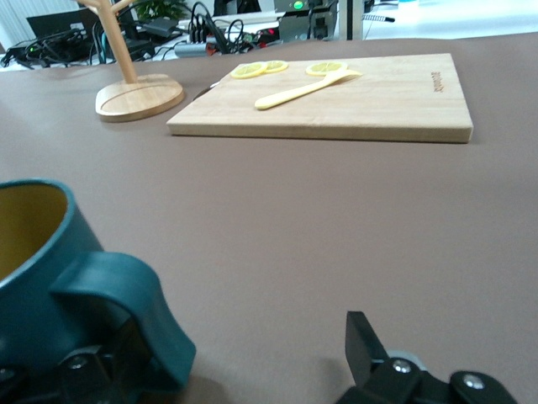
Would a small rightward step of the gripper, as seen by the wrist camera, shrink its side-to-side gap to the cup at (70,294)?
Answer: no
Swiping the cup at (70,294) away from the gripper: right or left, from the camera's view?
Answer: left
